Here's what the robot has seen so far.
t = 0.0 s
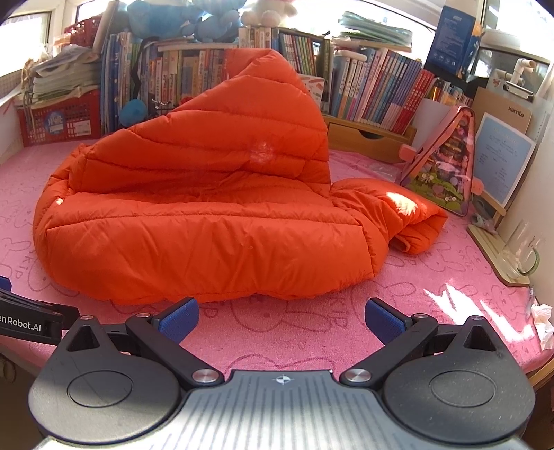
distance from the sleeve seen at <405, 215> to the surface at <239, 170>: 24.6 cm
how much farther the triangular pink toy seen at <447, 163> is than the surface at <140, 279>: 28.1 cm
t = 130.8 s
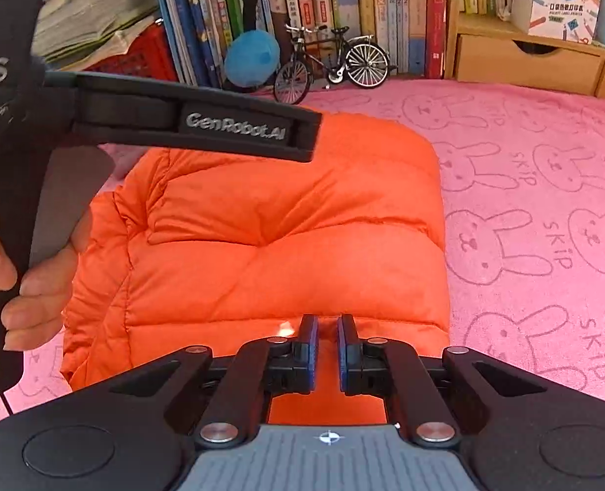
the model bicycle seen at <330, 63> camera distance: 44.3 cm
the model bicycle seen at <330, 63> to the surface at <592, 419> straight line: 48.2 cm
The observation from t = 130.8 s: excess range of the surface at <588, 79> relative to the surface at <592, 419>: 32.2 cm
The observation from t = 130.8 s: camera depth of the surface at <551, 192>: 30.3 cm
